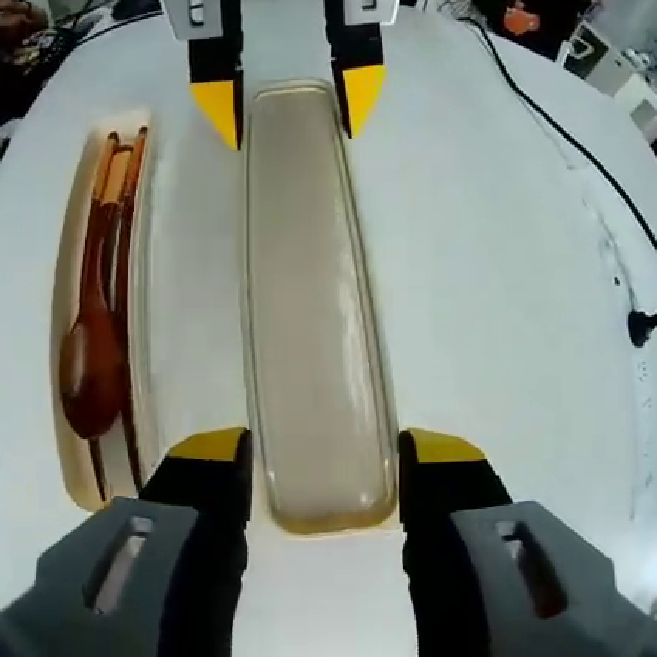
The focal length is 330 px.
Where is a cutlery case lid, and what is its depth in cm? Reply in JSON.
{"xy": [317, 303], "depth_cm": 13.5}
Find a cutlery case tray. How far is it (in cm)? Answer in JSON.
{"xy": [73, 425], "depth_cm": 10.3}
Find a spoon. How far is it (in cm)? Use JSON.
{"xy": [90, 347], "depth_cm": 12.1}
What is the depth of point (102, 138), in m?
0.174
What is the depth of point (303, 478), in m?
0.110
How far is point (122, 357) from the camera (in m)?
0.133
